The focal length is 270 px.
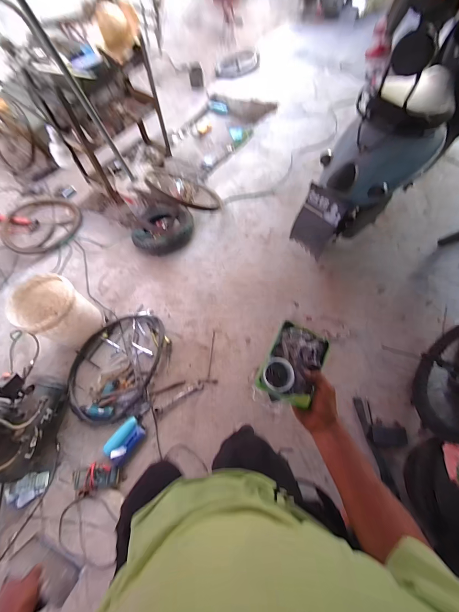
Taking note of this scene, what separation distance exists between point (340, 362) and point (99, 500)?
1.384 m

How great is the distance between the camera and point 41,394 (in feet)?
4.075

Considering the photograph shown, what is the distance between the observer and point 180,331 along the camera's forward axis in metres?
1.549

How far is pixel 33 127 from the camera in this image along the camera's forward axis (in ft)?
6.974

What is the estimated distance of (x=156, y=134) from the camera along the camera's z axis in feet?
6.960

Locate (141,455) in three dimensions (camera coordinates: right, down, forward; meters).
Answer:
(-0.431, 0.729, 1.307)

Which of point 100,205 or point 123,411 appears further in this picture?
point 100,205

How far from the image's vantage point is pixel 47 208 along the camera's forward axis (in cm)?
215.4

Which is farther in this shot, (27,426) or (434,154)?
(434,154)

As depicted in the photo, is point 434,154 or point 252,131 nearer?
point 434,154

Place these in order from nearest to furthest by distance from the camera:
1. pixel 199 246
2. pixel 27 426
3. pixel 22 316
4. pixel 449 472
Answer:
pixel 449 472
pixel 27 426
pixel 22 316
pixel 199 246

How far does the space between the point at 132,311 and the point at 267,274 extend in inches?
33.71

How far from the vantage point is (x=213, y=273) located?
1711 millimetres

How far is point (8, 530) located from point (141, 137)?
270.4 centimetres

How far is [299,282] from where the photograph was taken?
1634 mm

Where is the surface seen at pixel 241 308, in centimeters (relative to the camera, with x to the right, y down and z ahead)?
(7.4, 1.3, 163.0)

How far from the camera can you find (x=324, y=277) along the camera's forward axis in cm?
165.0

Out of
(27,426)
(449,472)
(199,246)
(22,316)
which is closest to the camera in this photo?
(449,472)

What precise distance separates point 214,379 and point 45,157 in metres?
2.322

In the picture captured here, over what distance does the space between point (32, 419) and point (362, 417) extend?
5.246ft

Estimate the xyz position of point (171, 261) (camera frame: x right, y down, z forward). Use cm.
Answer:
(-37.2, -28.6, 173.0)

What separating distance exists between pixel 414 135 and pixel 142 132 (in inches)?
78.69

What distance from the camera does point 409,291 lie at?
1.659m
